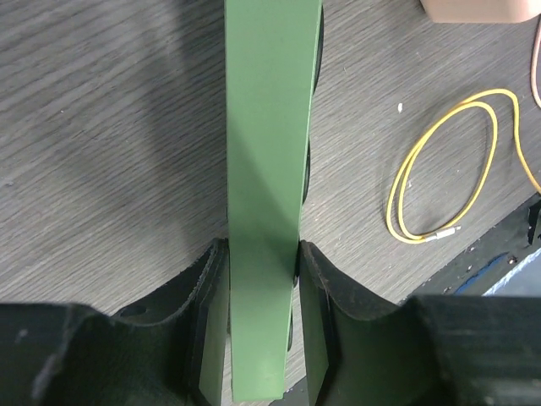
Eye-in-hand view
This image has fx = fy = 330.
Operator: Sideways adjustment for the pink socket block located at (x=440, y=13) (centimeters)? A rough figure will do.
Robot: right: 9 centimeters
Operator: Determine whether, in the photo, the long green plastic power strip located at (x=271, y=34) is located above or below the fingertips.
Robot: above
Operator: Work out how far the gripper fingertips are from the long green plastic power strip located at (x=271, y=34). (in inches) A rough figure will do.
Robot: about 3 inches
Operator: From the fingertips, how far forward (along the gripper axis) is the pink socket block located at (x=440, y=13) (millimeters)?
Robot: about 94 millimeters
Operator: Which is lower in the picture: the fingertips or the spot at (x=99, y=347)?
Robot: the spot at (x=99, y=347)
